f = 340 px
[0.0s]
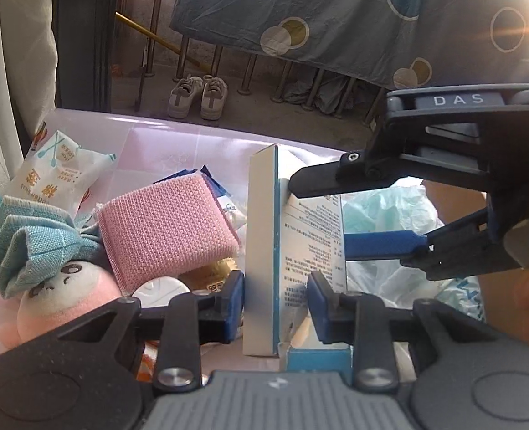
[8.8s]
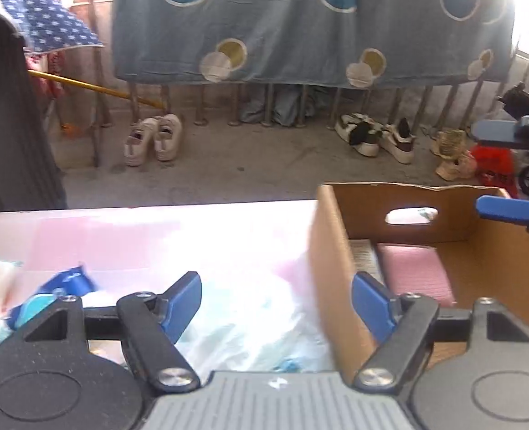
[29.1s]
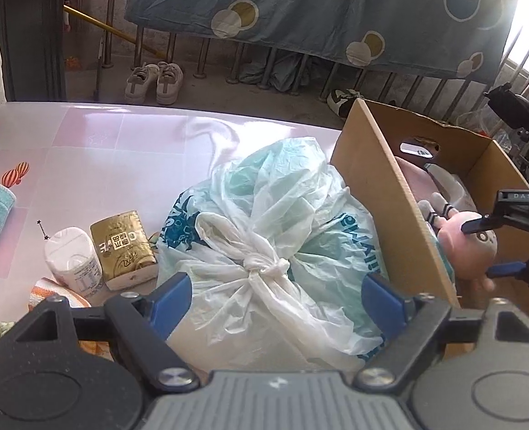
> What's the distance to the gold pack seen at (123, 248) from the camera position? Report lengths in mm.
308 mm.
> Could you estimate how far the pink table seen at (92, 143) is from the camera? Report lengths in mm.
424 mm.
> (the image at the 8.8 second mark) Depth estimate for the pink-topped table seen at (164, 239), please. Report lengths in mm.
471 mm.
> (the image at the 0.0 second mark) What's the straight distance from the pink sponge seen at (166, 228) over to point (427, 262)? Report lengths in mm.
192 mm.
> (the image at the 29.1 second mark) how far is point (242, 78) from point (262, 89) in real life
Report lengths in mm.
105 mm.
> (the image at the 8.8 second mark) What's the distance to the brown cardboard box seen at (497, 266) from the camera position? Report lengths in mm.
405 mm.
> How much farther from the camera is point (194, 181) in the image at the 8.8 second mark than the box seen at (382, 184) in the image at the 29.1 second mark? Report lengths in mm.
854 mm.
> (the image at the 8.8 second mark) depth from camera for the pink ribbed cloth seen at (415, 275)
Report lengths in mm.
399 mm.
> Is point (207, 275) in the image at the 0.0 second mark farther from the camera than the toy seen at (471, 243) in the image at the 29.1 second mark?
No.
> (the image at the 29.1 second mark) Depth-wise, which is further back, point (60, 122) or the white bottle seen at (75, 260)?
Point (60, 122).
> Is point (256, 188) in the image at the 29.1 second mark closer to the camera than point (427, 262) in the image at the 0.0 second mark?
No.
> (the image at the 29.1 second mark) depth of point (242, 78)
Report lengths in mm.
1471 mm.
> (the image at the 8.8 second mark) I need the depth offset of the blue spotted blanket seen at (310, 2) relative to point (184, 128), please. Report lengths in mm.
-356 mm.
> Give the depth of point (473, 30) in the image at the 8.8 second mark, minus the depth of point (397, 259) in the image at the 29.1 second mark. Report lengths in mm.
799 mm.
